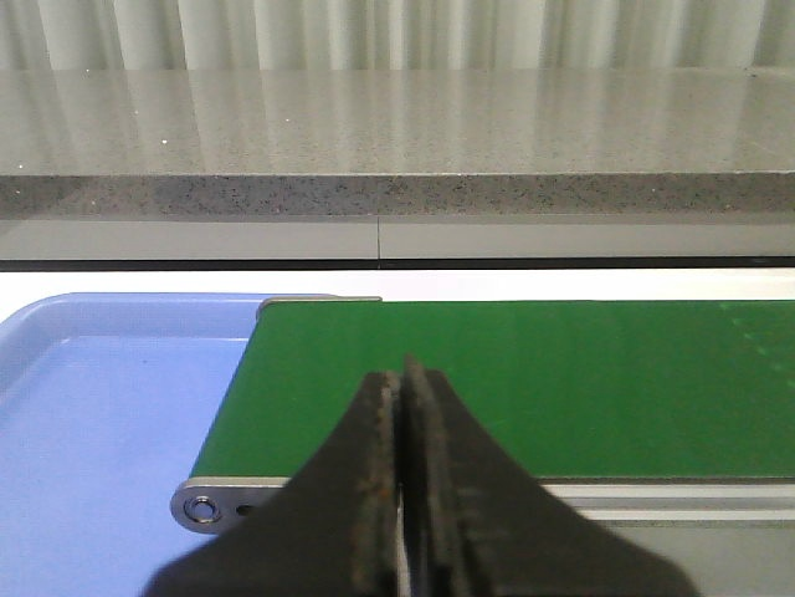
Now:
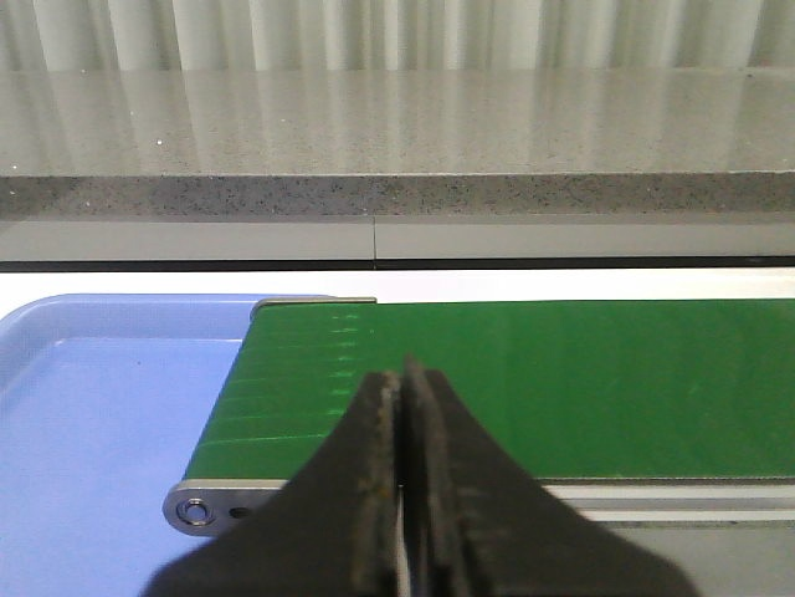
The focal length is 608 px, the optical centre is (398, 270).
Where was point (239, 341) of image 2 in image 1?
[245, 340]
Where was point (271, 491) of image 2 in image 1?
[276, 490]
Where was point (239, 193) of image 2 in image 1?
[243, 192]
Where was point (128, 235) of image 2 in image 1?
[133, 234]
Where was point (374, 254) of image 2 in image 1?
[379, 253]
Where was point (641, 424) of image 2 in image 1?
[646, 424]
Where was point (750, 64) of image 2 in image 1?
[755, 64]
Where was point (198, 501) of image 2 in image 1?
[205, 499]
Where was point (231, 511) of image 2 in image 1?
[238, 509]
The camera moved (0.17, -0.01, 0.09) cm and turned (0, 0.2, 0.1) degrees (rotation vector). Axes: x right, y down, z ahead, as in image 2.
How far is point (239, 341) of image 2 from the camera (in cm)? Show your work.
Same point in image 1: (245, 340)
Lens distortion: small
Without the rotation = (245, 340) rotated by (0, -0.2, -0.1) degrees = (243, 340)
Parallax in x = 243 - 239 = 4 px, too small to triangulate
Depth ≈ 46.0 cm
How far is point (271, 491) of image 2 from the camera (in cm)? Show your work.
Same point in image 1: (276, 490)
Lens distortion: small
Without the rotation = (276, 490) rotated by (0, -0.2, -0.1) degrees = (274, 490)
Parallax in x = 274 - 271 = 3 px, too small to triangulate
Depth ≈ 24.9 cm
